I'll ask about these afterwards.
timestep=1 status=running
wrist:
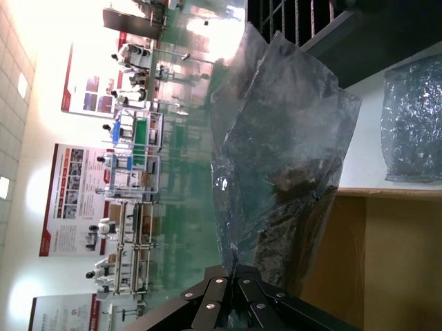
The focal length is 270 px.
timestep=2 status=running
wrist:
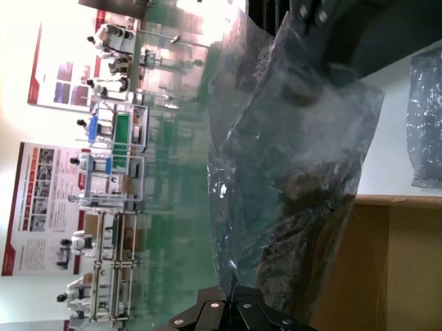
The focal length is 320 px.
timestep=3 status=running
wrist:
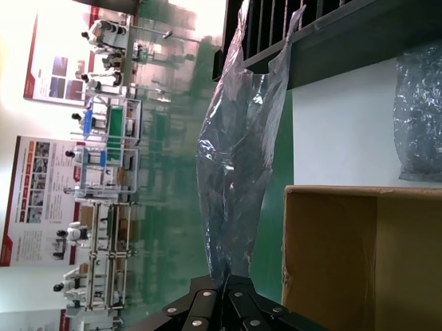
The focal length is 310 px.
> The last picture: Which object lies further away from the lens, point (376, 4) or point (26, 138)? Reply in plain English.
Farther: point (26, 138)
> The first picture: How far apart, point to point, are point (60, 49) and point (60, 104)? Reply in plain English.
About 1.25 meters.
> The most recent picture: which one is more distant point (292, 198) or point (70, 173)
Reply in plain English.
Point (70, 173) is further away.
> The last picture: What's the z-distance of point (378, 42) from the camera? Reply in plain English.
0.40 meters or so.
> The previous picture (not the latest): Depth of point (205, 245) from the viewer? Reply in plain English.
About 2.96 meters from the camera.
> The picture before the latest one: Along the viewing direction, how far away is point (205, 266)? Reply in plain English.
It's roughly 2.94 meters from the lens.
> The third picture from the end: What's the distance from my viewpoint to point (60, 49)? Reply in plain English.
Roughly 6.03 meters from the viewpoint.
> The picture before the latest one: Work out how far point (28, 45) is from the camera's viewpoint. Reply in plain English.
Close to 5.92 meters.
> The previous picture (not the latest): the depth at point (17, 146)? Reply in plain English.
Somewhere near 5.72 meters.
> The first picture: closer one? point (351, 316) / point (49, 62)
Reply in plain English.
Going with point (351, 316).
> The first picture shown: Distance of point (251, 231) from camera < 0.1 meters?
No.
